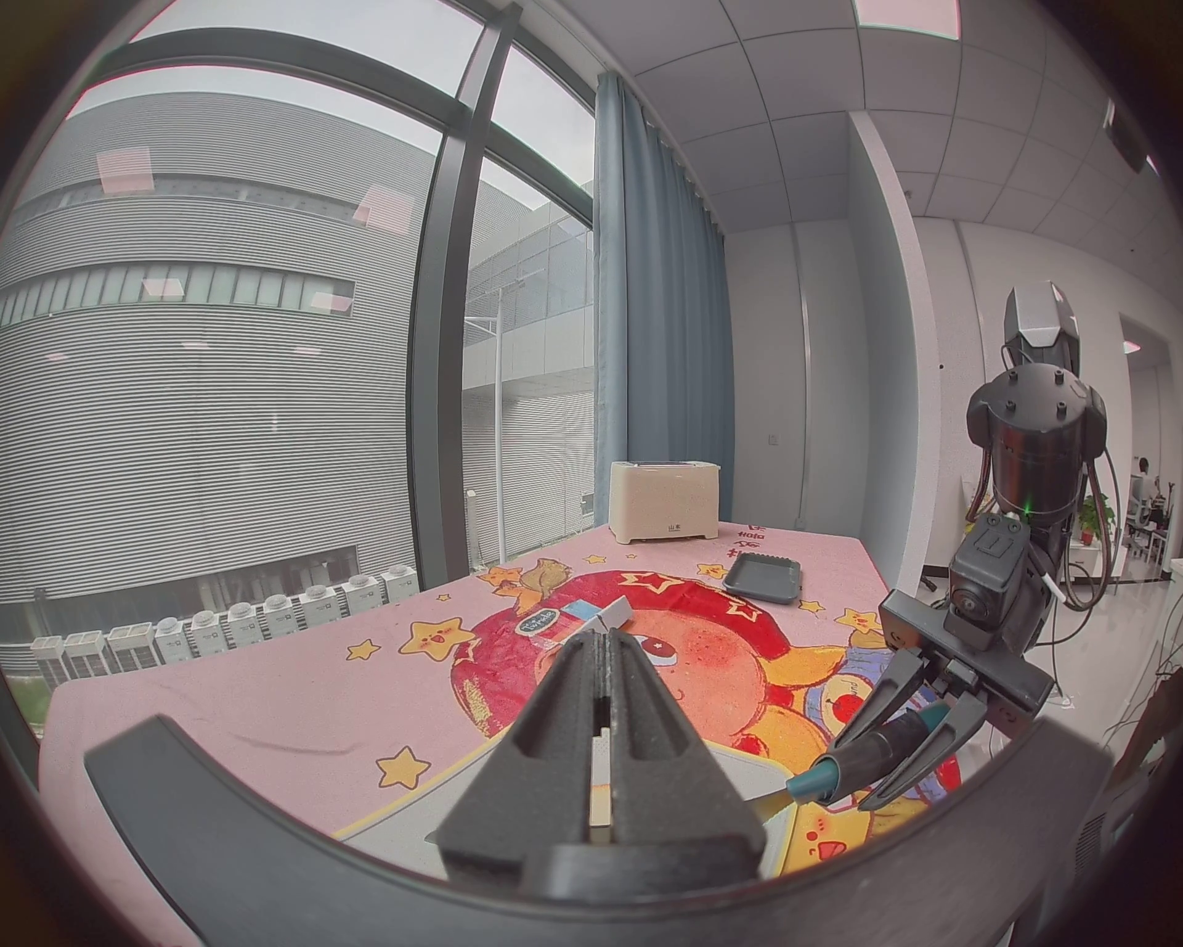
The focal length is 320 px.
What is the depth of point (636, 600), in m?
0.417
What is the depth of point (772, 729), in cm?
18.5
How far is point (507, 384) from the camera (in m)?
1.002
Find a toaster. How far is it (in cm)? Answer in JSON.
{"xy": [655, 501], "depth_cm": 64.5}
